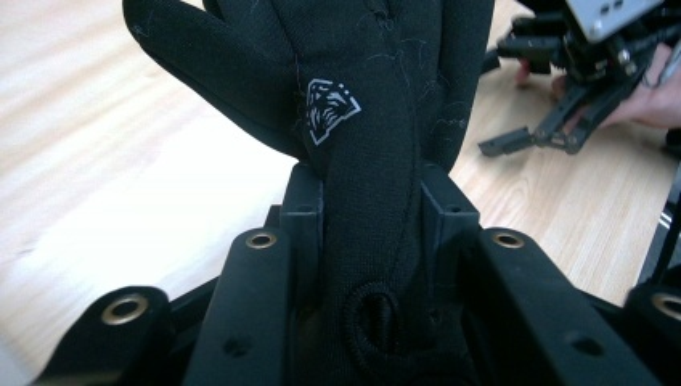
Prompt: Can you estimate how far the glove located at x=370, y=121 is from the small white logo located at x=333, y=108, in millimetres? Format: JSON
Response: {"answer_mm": 11}

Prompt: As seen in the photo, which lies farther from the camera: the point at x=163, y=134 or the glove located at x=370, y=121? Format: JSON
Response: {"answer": "point at x=163, y=134"}

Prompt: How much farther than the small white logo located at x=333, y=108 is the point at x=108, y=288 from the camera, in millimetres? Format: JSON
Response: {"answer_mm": 128}

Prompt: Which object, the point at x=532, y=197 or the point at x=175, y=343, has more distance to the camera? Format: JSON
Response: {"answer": "point at x=532, y=197"}

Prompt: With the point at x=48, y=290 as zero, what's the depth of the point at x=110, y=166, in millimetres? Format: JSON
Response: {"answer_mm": 40}

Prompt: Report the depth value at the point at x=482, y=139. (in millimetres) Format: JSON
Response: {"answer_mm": 328}

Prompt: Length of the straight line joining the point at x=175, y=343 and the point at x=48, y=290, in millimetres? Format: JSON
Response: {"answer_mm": 220}

